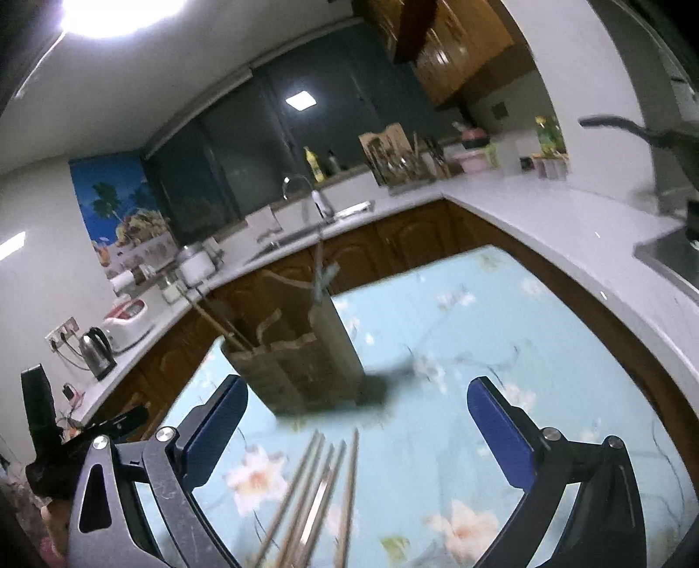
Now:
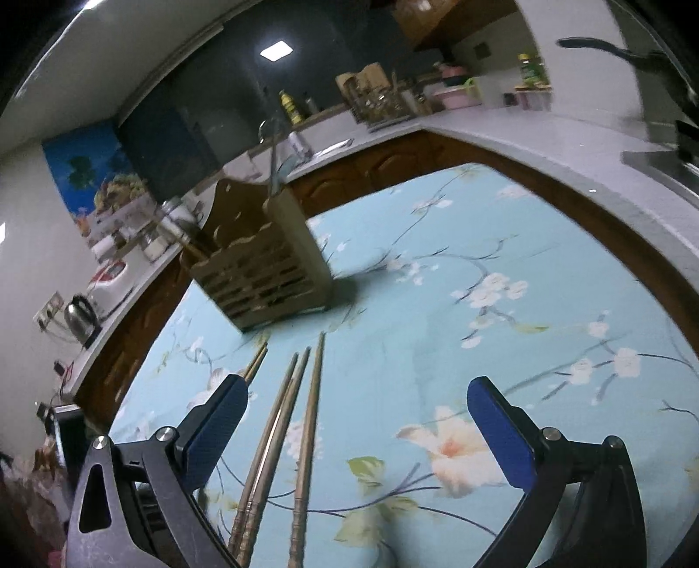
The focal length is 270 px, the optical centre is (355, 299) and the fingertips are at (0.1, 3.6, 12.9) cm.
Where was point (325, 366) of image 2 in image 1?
[359, 460]
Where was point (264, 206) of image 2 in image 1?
[310, 319]
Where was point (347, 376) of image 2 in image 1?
[380, 471]
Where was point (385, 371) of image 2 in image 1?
[412, 470]
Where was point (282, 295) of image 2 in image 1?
[317, 389]
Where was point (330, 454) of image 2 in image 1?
[365, 533]
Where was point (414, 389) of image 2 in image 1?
[436, 487]
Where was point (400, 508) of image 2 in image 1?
out of view
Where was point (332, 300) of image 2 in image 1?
[364, 396]
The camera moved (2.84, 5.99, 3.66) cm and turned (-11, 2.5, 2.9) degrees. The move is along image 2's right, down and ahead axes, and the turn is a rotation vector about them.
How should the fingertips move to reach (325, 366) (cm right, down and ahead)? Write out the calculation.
Match in image 1: (359, 460)
Lens distortion: too large to triangulate
Depth by eye ≈ 24.1 cm
Right of the camera ≈ -2.8 cm
Down from the camera ≈ 6.2 cm
From the fingertips = (right, down, depth) - fingertips = (-2.8, 6.2, 24.1) - (0.1, 3.6, 12.9) = (-2.9, 2.6, 11.2) cm
Between the fingers? no
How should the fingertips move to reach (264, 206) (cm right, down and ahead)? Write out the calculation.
Match in image 1: (310, 319)
Lens distortion: too large to triangulate
Depth by eye ≈ 23.7 cm
Right of the camera ≈ -8.7 cm
Down from the camera ≈ -8.8 cm
From the fingertips = (right, down, depth) - fingertips = (-8.7, -8.8, 23.7) - (0.1, 3.6, 12.9) = (-8.8, -12.4, 10.8) cm
Between the fingers? no
